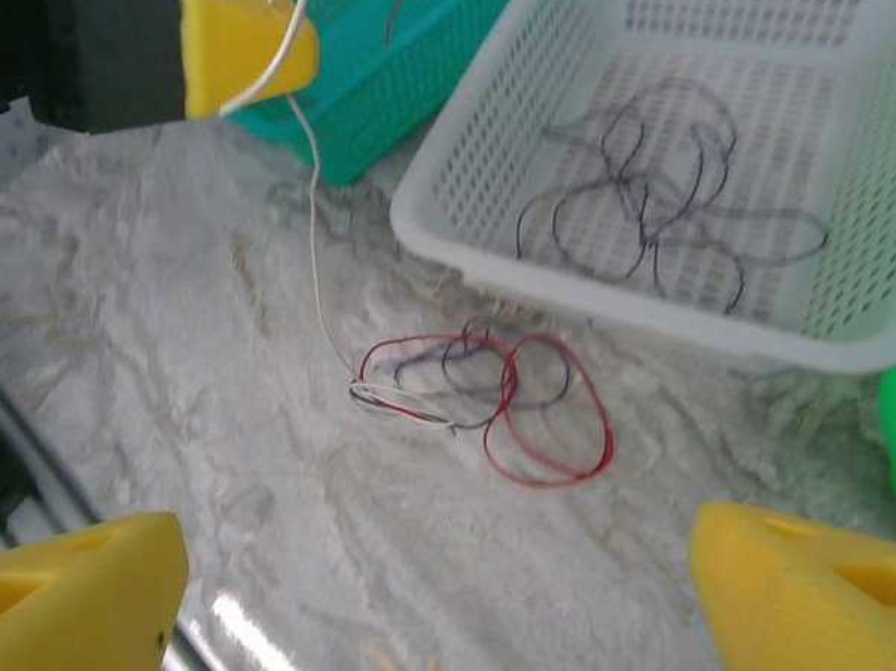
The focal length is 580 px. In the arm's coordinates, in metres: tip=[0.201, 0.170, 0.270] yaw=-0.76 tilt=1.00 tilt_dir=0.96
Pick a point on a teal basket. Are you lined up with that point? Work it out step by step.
Teal basket: pixel (377, 90)
Where the gripper would land if it went straight down: (547, 624)
Gap right in the image ~ -0.080 m
Gap up in the image ~ 0.353 m
Image right, in the arm's axes = (cos(yaw), sin(yaw)) = (cos(-0.76), sin(-0.76)) = (0.725, -0.689)
Image up, in the arm's axes = (-sin(yaw), cos(yaw)) = (0.689, 0.725)
Move = gap right * image right + gap up * image up = -0.080 * (0.725, -0.689) + 0.353 * (0.689, 0.725) = (0.185, 0.311) m
Goal = tip + move = (0.201, 0.170) + (0.185, 0.311) = (0.386, 0.481) m
Distance to move = sqrt(0.185**2 + 0.311**2) = 0.362 m
Lined up (within 0.02 m)? 0.362 >= 0.02, so no
